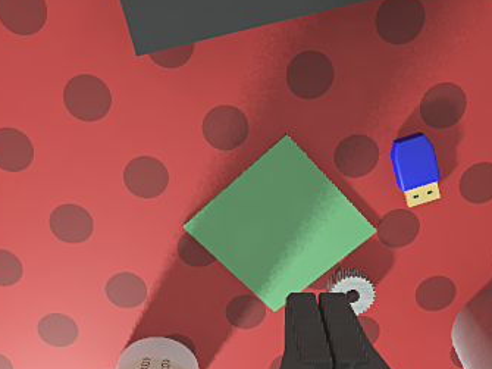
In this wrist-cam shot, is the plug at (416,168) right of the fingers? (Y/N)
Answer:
Y.
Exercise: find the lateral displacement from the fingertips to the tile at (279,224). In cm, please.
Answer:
Left by 0.5 cm.
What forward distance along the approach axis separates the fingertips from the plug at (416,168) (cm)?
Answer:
6.8 cm.
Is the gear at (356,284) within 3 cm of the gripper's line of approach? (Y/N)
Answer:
N.
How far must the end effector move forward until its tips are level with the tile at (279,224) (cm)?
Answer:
7.1 cm.
